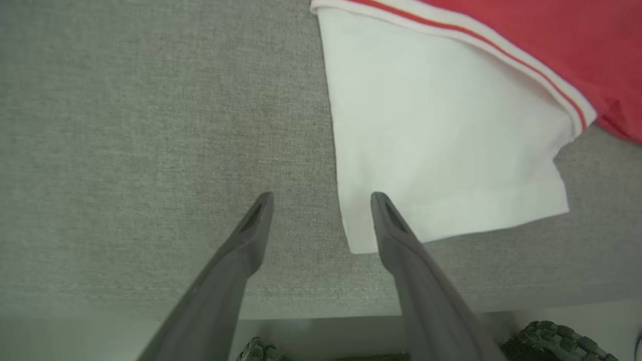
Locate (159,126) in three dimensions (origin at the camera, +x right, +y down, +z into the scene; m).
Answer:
(-0.070, -0.021, 0.105)

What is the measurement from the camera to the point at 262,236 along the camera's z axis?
0.09 m

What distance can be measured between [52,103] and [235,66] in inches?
3.16

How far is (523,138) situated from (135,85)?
7.17 inches

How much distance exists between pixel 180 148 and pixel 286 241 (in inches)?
2.50

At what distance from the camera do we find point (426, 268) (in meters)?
0.07

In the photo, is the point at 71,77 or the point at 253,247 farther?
the point at 71,77

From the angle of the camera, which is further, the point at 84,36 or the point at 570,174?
the point at 570,174

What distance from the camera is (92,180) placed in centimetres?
10.2

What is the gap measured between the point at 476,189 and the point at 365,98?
7.1 centimetres

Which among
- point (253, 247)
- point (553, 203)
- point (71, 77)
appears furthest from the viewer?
point (553, 203)

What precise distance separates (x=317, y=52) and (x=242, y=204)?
0.255 ft

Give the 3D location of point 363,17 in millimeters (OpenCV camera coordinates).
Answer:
(21, -74, 115)

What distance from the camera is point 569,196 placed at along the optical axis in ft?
0.43

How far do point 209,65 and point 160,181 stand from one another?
0.06 m

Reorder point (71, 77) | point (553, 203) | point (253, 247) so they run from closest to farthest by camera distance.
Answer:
point (253, 247)
point (71, 77)
point (553, 203)

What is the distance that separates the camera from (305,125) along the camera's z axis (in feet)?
0.37

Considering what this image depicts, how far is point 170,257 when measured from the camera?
0.11 metres

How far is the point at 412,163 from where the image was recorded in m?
0.12

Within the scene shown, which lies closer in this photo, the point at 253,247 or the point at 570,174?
the point at 253,247

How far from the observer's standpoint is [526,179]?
0.12m

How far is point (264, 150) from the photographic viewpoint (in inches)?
4.36

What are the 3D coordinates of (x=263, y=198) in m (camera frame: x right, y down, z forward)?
(-0.023, 0.010, 0.098)
